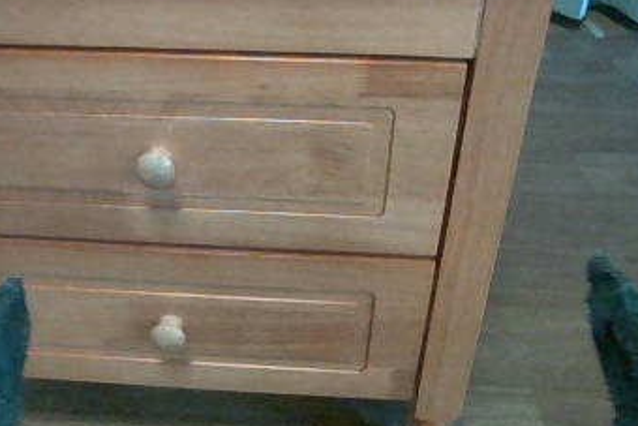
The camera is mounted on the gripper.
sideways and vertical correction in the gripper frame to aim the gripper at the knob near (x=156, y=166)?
0.058 m left / 0.181 m down
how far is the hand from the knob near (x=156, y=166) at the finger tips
about 0.365 m
